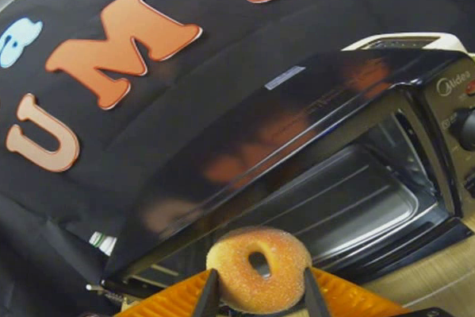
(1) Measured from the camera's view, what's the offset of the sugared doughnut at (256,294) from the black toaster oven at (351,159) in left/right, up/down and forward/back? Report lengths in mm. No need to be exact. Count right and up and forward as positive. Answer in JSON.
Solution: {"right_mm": -107, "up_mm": -101, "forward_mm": -157}
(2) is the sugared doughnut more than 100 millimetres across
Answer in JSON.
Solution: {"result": false}
